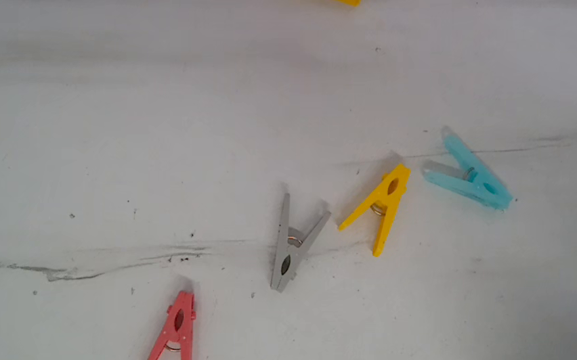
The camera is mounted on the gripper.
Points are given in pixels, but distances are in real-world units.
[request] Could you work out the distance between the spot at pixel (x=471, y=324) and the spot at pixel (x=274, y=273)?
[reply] 13 cm
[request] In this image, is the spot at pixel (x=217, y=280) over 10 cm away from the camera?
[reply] yes
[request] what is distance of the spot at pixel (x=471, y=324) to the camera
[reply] 29 cm
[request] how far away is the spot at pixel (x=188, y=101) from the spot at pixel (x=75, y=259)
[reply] 11 cm
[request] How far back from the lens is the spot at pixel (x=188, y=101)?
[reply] 29 cm
